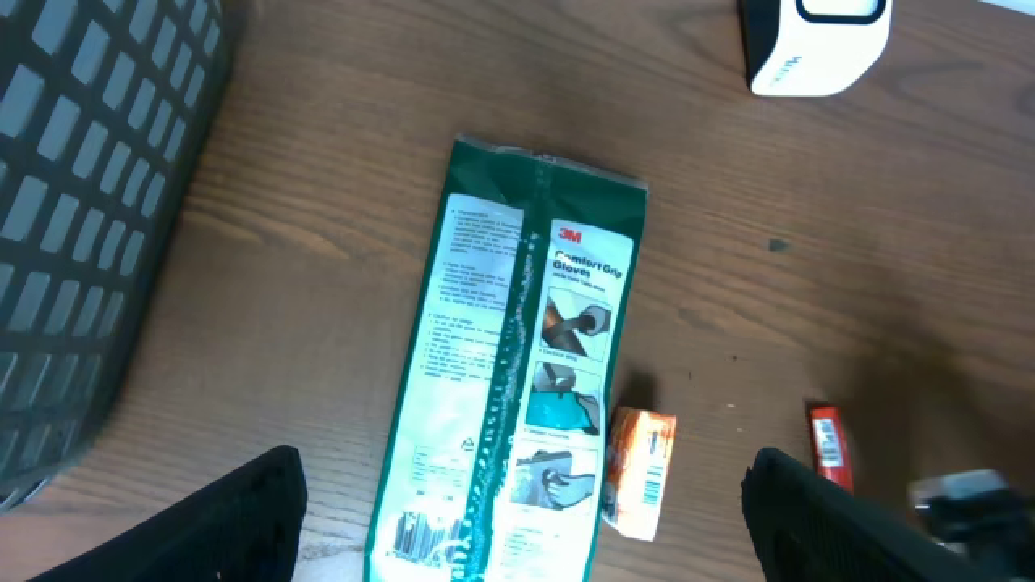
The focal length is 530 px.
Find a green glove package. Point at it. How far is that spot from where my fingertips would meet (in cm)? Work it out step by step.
Where the fingertips would meet: pixel (516, 477), depth: about 9.5 cm
Green glove package: pixel (487, 506), depth: about 31.0 cm
Ahead = object depth - fingertip depth = 31.0 - 9.5 = 21.5 cm
Right of the fingertips: about -1.9 cm
Down from the fingertips: about 9.4 cm
Straight-line distance = sqrt(ahead^2 + right^2 + down^2) = sqrt(21.5^2 + (-1.9)^2 + 9.4^2) = 23.5 cm
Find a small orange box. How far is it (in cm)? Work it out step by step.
Location: (641, 429)
Edges: (625, 535), (646, 411)
Size in the image = sqrt((646 - 625)^2 + (535 - 411)^2) = 126 px
Physical size: about 7.4 cm
Distance from the camera = focal length * physical size / size in the image = 530 * 7.4 / 126 = 31.1 cm
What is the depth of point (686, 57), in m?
0.428
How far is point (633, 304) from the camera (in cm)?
38.7
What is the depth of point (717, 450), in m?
0.378
